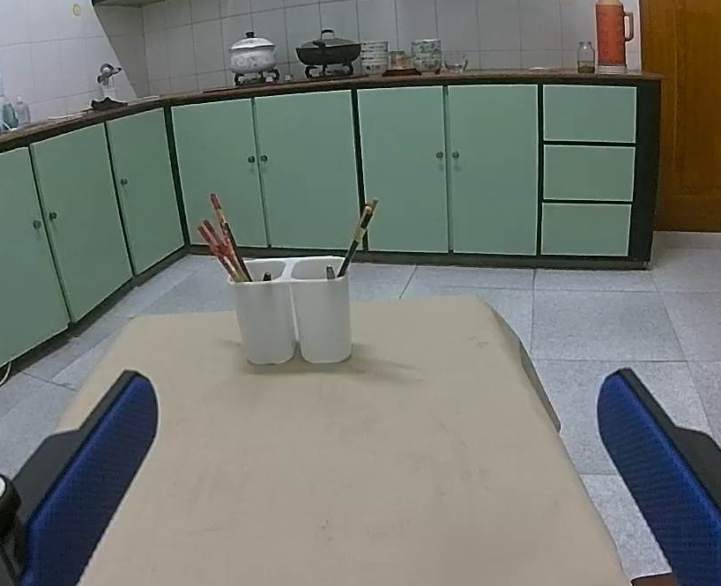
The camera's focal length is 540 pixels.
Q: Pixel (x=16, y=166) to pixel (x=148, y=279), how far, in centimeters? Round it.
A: Approx. 92cm.
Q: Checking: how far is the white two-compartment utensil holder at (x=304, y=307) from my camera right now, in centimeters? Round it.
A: Approx. 68cm.
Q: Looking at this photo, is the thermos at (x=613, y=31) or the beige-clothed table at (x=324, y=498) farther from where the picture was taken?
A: The thermos.
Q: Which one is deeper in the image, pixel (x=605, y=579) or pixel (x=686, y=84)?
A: Pixel (x=686, y=84).
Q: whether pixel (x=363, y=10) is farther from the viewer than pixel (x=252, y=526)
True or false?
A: True.
